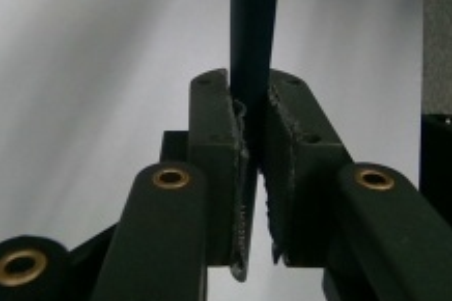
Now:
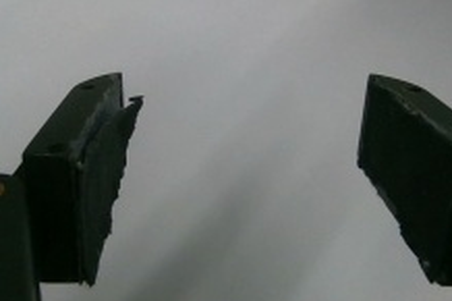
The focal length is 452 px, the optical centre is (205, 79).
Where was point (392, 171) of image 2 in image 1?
on the gripper
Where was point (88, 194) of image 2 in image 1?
on the gripper
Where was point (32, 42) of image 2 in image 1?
out of view
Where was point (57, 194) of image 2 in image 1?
on the gripper
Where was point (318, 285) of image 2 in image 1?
out of view
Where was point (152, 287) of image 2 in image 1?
out of view
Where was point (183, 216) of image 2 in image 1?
out of view
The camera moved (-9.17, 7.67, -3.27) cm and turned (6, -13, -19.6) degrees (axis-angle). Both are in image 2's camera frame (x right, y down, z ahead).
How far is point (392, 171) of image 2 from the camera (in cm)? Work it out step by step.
Same point in image 1: it moves with the camera, so can't triangulate
Depth: about 8.8 cm
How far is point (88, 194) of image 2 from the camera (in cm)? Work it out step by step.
Same point in image 1: it moves with the camera, so can't triangulate
Depth: about 7.3 cm
